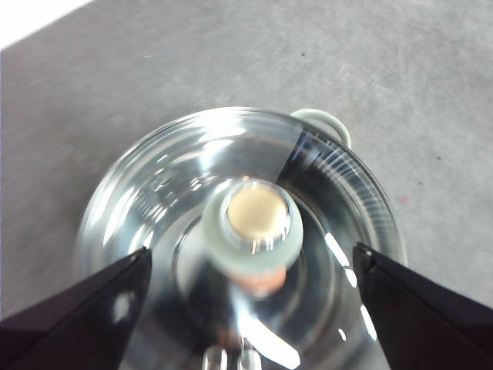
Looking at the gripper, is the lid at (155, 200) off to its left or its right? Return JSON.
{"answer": "left"}
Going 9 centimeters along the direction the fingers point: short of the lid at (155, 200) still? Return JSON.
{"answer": true}
